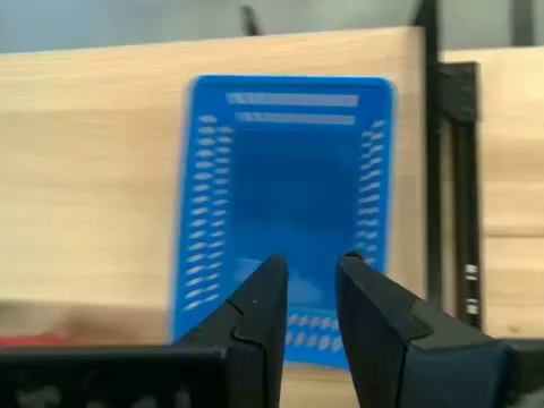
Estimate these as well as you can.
In the pointing direction, the distance still to close between the jaws and the blue basket at 287,175 is 15.3 cm.
The side offset from the fingertips to the blue basket at 287,175 works out to 0.4 cm to the left.
